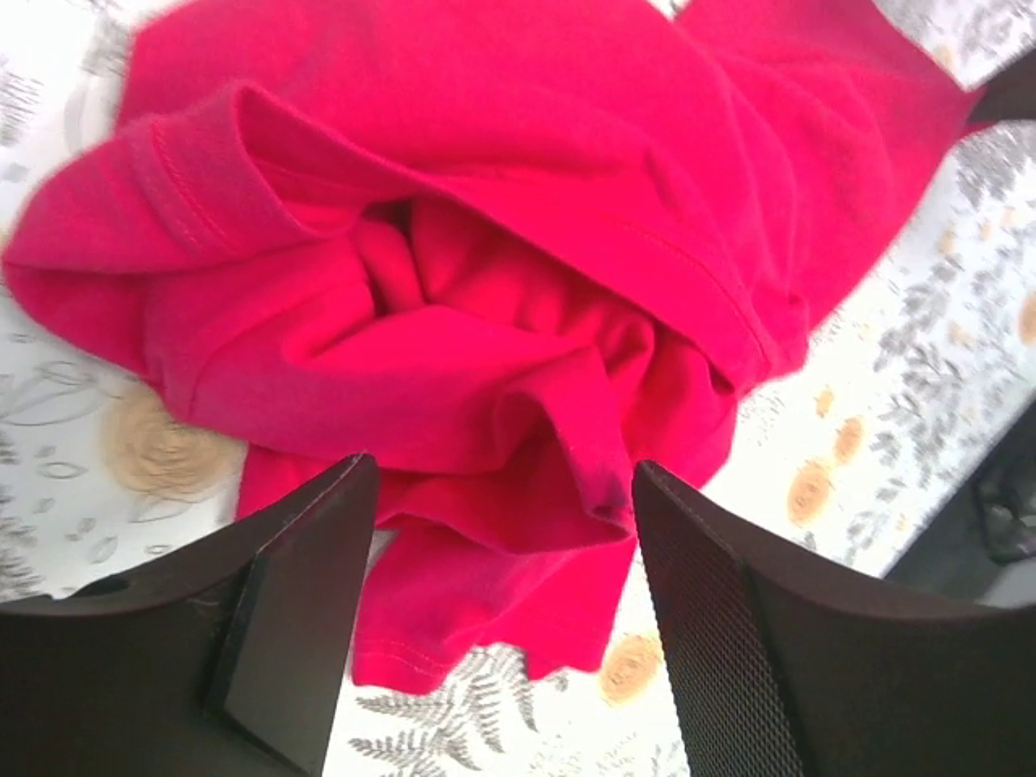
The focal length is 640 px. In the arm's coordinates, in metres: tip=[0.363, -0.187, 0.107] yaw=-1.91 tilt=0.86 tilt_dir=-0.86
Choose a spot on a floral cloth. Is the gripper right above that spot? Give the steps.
Floral cloth: pixel (853, 445)
Where the gripper would land: (424, 433)
Gap right in the picture ≈ 0.292 m
Gap up in the picture ≈ -0.047 m
Picture right, in the arm's axes = (cos(yaw), sin(yaw)) = (cos(-1.91), sin(-1.91)) = (-0.333, -0.943)
Picture up, in the arm's axes = (-sin(yaw), cos(yaw)) = (0.943, -0.333)
Move = gap right · picture right + gap up · picture up = 0.292 · (-0.333, -0.943) + (-0.047) · (0.943, -0.333) = (-0.142, -0.260) m
Goal = tip + move = (0.363, -0.187) + (-0.142, -0.260) = (0.221, -0.447) m
Length of the move = √((-0.142)² + (-0.260)²) = 0.296 m
Lined up (within 0.02 m)? 0.296 ≥ 0.02, so no
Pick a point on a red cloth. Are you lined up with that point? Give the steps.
Red cloth: pixel (497, 246)
Where the gripper would land: (424, 433)
Gap right in the picture ≈ 0.024 m
Gap up in the picture ≈ 0.055 m
Picture right, in the arm's axes = (cos(yaw), sin(yaw)) = (cos(-1.91), sin(-1.91)) = (-0.333, -0.943)
Picture up, in the arm's axes = (-sin(yaw), cos(yaw)) = (0.943, -0.333)
Move = gap right · picture right + gap up · picture up = 0.024 · (-0.333, -0.943) + 0.055 · (0.943, -0.333) = (0.044, -0.041) m
Goal = tip + move = (0.363, -0.187) + (0.044, -0.041) = (0.407, -0.228) m
Length of the move = √(0.044² + (-0.041)²) = 0.060 m
Lined up (within 0.02 m)? 0.060 ≥ 0.02, so no
